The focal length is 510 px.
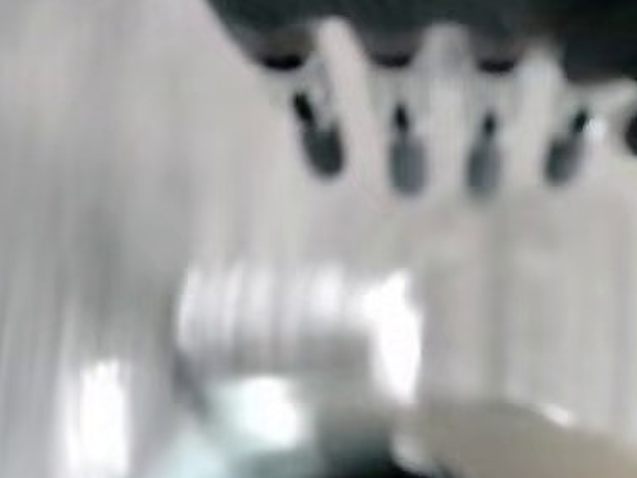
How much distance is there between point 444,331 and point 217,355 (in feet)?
0.824

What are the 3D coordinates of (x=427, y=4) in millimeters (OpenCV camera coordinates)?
(19, -41, 91)

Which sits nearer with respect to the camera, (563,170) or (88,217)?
(563,170)

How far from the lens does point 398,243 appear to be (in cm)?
58.6

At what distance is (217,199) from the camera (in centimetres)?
58.7

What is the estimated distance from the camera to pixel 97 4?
59.4 centimetres

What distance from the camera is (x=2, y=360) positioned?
57.2 centimetres

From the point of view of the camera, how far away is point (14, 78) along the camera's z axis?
1.926ft

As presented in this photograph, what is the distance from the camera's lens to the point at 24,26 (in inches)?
23.21

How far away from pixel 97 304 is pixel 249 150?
22.3 centimetres

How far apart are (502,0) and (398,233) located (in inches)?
20.63

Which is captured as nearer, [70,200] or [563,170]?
[563,170]

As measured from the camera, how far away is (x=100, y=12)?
59.3 cm

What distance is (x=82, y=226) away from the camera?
58.1cm

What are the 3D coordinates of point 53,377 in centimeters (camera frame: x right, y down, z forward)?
(-26.2, 14.3, 57.3)

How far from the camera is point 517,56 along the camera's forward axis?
11.2 centimetres

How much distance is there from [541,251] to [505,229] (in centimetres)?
5.3

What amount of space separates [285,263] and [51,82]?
28.7 cm

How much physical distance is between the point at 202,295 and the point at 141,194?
121mm

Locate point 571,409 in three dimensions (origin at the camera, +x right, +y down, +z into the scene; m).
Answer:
(0.309, 0.209, 0.569)
